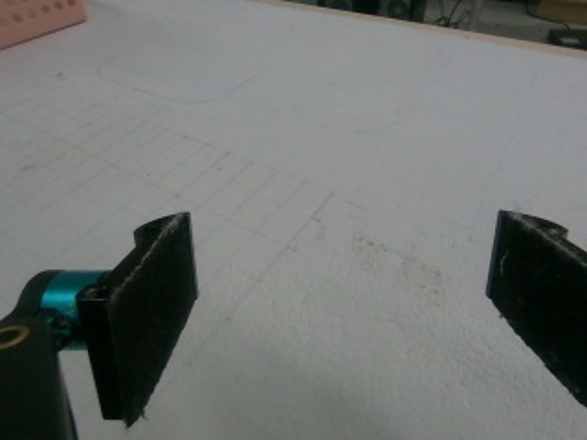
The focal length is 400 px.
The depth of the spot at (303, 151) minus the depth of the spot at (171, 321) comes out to 17.2 cm.
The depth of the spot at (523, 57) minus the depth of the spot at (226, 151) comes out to 8.0 cm.
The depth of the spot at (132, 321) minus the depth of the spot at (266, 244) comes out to -13.2 cm.
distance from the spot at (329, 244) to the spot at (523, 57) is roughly 27.8 cm
